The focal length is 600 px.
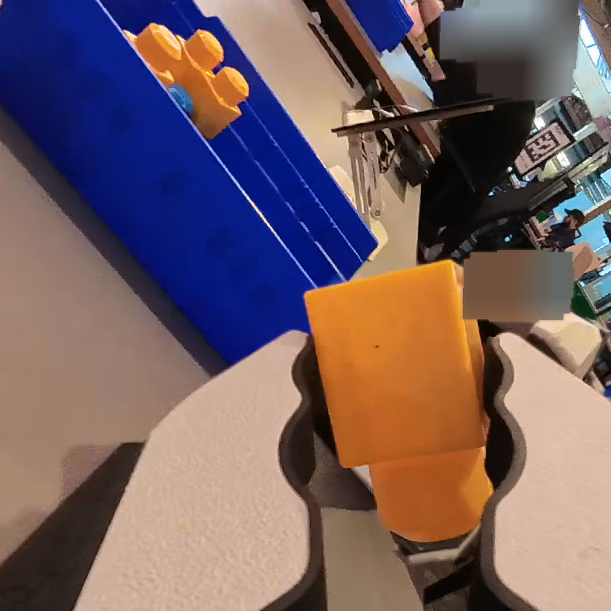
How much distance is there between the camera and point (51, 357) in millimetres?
350

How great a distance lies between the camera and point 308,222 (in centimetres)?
61.7

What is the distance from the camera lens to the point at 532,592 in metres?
0.064

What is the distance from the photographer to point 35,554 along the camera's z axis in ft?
0.257

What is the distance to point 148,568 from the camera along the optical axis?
0.243 ft

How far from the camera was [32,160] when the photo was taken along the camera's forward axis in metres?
0.439

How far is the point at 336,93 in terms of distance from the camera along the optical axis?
1.556 metres

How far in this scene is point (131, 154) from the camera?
1.398 ft

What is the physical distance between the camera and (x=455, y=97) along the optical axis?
7.696 feet
